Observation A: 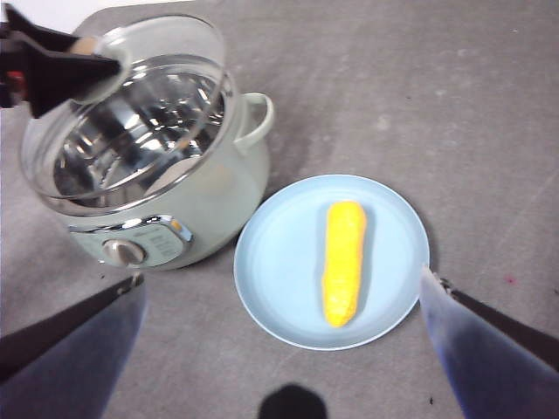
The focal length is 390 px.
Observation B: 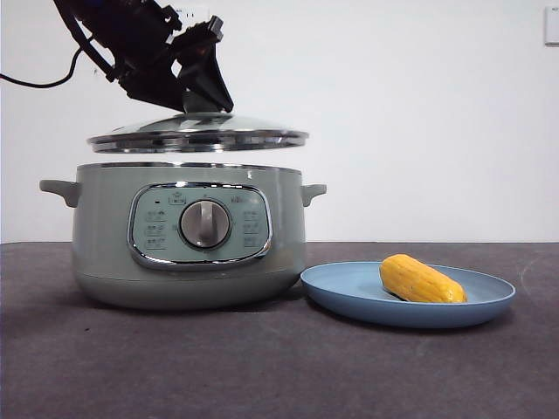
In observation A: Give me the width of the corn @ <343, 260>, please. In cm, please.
3.5
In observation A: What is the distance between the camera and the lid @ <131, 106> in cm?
49.8
